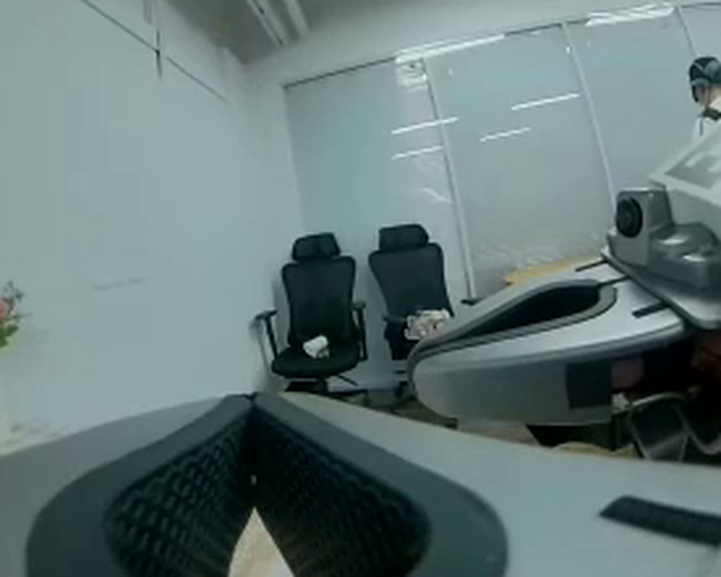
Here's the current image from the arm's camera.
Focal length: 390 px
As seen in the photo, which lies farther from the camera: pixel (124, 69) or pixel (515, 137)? pixel (515, 137)
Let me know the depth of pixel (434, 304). 8 ft
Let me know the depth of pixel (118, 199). 4 ft
